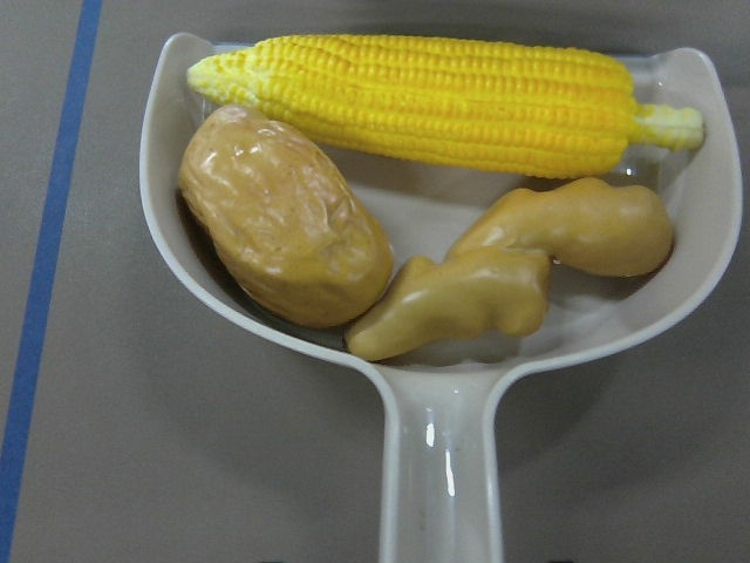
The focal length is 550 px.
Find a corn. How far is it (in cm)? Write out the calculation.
Location: (547, 112)
Edges: (188, 80), (701, 125)
Apparent size = √((701 − 188)² + (125 − 80)²) = 515 px
True size ≈ 20.8 cm
Depth = focal length × true size / apparent size = 550 × 20.8 / 515 = 22.2 cm
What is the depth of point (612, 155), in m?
0.213
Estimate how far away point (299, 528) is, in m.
0.206
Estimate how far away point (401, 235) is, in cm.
23.8
